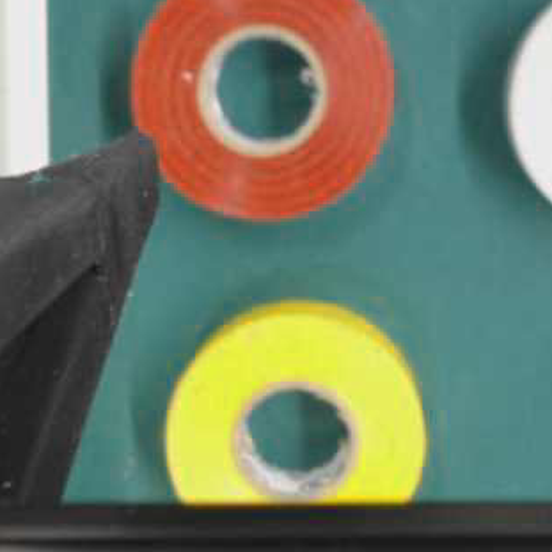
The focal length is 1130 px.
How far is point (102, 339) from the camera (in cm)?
14.3
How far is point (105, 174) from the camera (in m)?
0.14
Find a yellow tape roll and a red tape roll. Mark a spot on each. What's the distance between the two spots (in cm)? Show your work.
Yellow tape roll: at (313, 346), depth: about 32.3 cm
Red tape roll: at (233, 2), depth: about 31.7 cm
Offset in the image plane: about 10.0 cm
Depth offset = 32.3 - 31.7 = 0.6 cm
Total distance = sqrt(offset in the image plane^2 + depth offset^2) = sqrt(10.0^2 + 0.6^2) = 10.0 cm
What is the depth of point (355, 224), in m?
0.34
